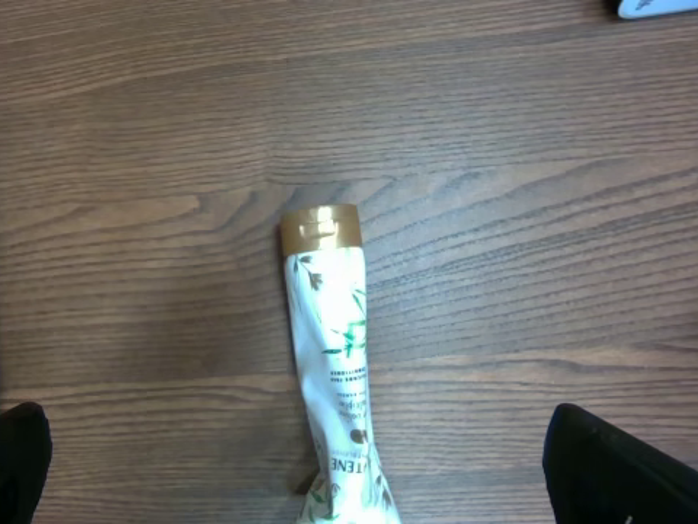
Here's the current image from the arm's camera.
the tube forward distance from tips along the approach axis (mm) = 100
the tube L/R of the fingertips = right
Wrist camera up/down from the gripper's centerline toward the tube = down
